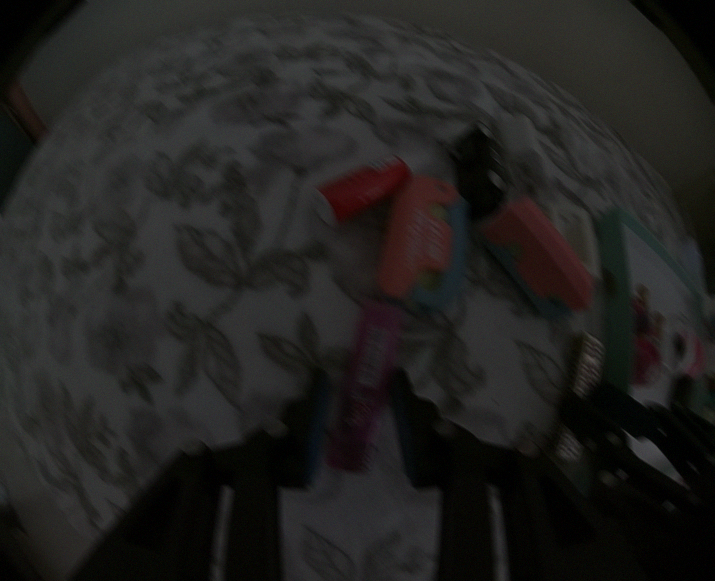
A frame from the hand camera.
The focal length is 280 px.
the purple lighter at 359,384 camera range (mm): 114
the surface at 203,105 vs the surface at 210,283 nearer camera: surface at 210,283
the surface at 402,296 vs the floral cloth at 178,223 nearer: surface at 402,296
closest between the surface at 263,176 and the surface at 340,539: surface at 340,539
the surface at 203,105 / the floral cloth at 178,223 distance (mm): 132
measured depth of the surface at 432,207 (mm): 131
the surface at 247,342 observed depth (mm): 126
